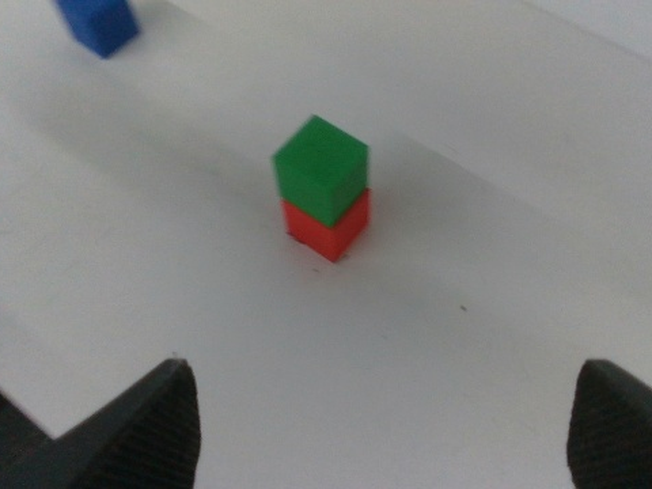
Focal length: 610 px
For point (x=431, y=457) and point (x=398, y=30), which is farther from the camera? point (x=398, y=30)
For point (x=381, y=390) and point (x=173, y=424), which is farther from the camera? point (x=381, y=390)
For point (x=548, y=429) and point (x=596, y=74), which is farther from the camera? point (x=596, y=74)
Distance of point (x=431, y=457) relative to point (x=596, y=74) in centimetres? 40.5 centimetres
